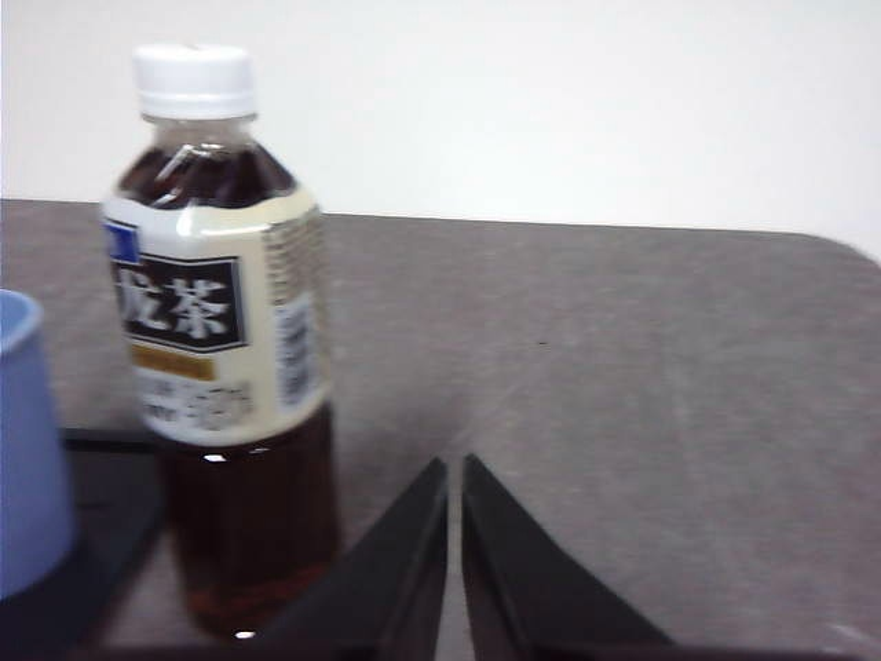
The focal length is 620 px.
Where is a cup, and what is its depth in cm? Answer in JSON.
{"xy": [37, 533], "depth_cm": 24.8}
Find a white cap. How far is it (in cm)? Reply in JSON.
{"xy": [187, 81], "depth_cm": 16.3}
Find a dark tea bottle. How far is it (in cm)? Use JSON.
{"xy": [212, 230], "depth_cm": 16.5}
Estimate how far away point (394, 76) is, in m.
0.645
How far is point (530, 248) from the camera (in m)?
0.644
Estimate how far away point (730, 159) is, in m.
0.677
